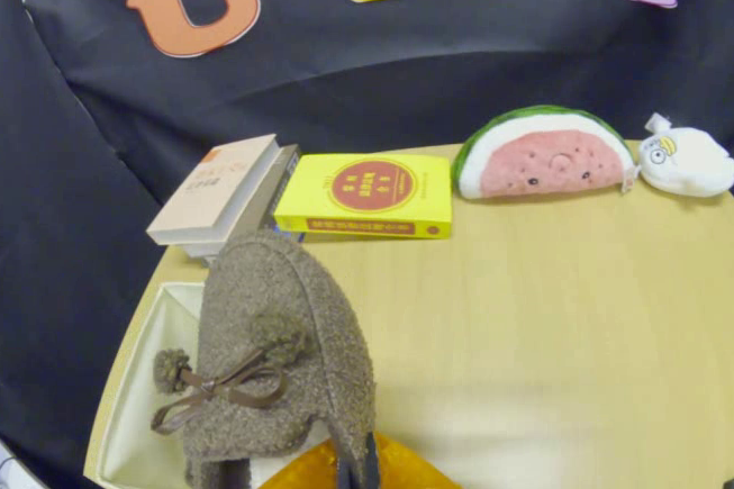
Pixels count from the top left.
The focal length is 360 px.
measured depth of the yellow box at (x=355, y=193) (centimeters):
55.9
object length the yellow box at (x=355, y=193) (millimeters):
268
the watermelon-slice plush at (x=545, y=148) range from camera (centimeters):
46.8
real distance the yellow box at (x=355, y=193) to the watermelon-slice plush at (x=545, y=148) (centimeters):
30.7
